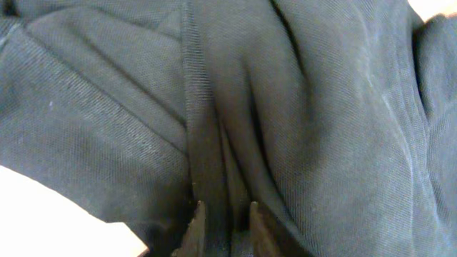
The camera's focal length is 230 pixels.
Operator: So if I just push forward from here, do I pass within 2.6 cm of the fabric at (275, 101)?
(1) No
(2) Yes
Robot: 1
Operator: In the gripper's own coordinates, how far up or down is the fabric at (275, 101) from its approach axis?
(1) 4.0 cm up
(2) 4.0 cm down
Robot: 1
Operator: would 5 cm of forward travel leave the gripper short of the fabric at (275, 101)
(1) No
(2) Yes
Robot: 1
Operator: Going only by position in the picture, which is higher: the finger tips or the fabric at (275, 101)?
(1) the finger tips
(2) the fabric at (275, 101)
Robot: 2
